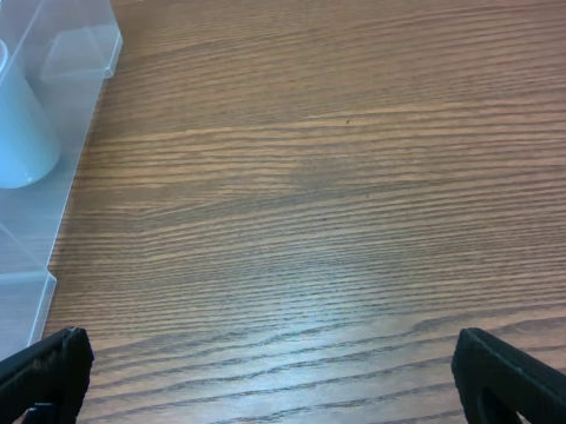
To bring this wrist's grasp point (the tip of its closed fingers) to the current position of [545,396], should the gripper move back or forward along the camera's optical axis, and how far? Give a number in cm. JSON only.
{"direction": "back", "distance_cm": 2.8}

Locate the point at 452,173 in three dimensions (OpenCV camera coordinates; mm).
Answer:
(114, -26, 263)

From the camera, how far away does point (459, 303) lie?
0.215 m

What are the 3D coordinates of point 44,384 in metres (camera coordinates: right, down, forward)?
(-0.048, 0.035, 0.075)

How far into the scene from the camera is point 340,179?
0.268 m

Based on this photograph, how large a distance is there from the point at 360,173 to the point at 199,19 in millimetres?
261

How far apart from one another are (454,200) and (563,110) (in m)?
0.120

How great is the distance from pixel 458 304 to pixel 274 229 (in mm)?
116

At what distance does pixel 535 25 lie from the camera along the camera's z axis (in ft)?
1.119

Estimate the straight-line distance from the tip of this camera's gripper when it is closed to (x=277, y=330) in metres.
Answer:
0.124

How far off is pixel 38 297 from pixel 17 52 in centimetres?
14.6

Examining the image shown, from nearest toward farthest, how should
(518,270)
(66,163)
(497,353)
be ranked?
1. (497,353)
2. (518,270)
3. (66,163)

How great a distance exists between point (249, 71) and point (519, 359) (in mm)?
317

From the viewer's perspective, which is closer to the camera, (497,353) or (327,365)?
(497,353)

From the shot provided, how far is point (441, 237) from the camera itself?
23.8 cm

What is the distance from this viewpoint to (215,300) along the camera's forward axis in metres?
0.227

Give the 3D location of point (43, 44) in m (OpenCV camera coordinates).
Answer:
(-0.156, -0.109, 0.239)

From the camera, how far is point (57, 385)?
7.9cm

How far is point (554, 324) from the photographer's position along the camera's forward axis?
205 mm

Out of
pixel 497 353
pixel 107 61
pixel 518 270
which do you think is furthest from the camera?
pixel 107 61

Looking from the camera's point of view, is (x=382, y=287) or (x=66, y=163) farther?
(x=66, y=163)

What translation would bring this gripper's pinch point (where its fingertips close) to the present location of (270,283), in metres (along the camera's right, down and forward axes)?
(-0.003, 0.008, 0.135)

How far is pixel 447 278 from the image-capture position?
8.78 inches

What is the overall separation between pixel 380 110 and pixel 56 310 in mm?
268

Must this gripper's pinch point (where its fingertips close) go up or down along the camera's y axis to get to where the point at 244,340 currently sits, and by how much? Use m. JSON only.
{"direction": "down", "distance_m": 0.038}

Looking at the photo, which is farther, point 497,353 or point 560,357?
point 560,357

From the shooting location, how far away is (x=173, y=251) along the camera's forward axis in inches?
9.75
